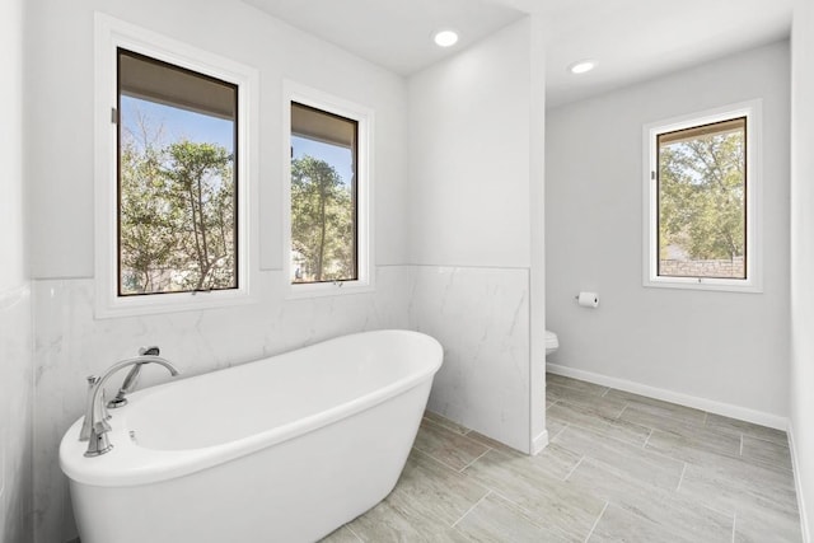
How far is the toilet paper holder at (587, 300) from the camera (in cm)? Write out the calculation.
Endpoints: (576, 300), (599, 300)
Actual span ≈ 20.5 cm
Apparent span = 599 - 576 = 23 px
Focal length ≈ 350 px
Distance from the camera = focal length · actual span / apparent span = 350 · 20.5 / 23 = 312.0 cm
